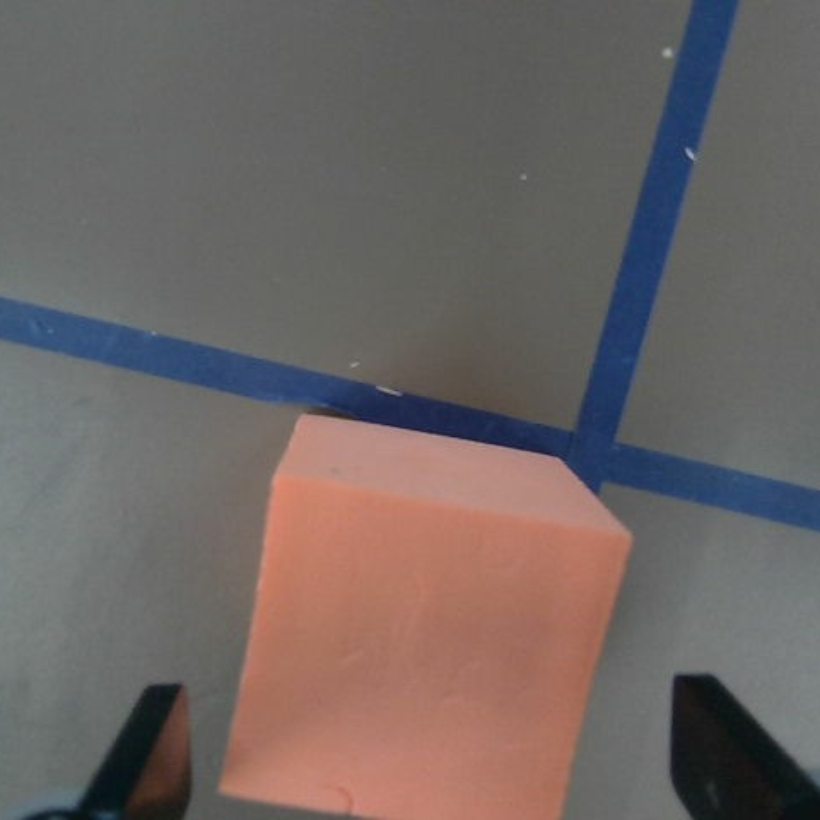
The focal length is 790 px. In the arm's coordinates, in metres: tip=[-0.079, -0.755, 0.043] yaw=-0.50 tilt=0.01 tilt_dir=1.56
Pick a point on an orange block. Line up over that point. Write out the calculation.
Orange block: pixel (439, 573)
Spot straight below the gripper: (424, 698)
Error right in the picture ≈ 0.002 m
Error up in the picture ≈ 0.033 m
Picture right, in the arm's axes = (cos(yaw), sin(yaw)) = (cos(-0.50), sin(-0.50)) = (0.878, -0.479)
Picture up, in the arm's axes = (-sin(yaw), cos(yaw)) = (0.479, 0.878)
Move = error right × picture right + error up × picture up = 0.002 × (0.878, -0.479) + 0.033 × (0.479, 0.878) = (0.018, 0.028) m
Target = tip + move = (-0.079, -0.755) + (0.018, 0.028) = (-0.061, -0.727) m
Distance to move = √(0.018² + 0.028²) = 0.033 m
Lined up before the move (within 0.02 m)? 0.033 ≥ 0.02, so no
